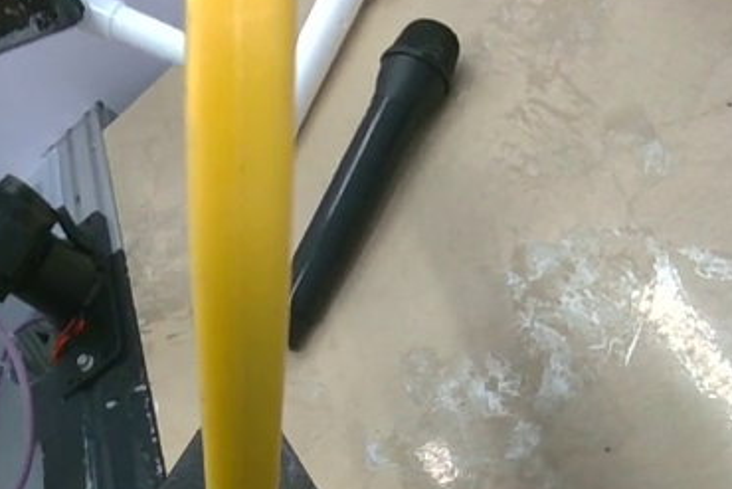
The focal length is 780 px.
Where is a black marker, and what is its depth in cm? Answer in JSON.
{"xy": [414, 82], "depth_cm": 49.2}
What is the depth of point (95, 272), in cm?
66.5
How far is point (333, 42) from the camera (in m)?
0.60
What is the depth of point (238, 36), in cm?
5.4
